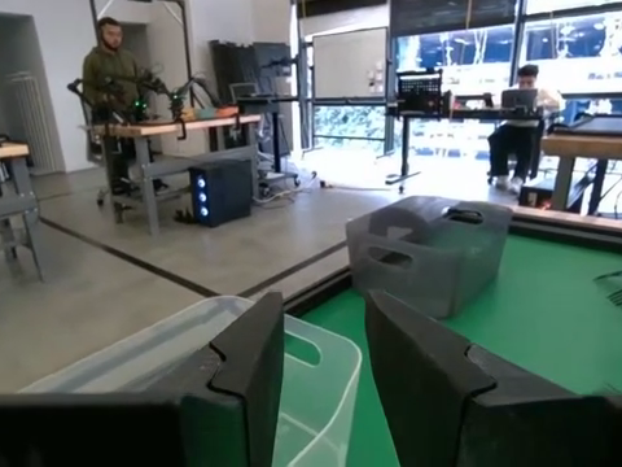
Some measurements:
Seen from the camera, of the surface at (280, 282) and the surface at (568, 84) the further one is the surface at (568, 84).
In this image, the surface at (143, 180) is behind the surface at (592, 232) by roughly 238 cm.
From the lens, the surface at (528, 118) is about 353 cm away.
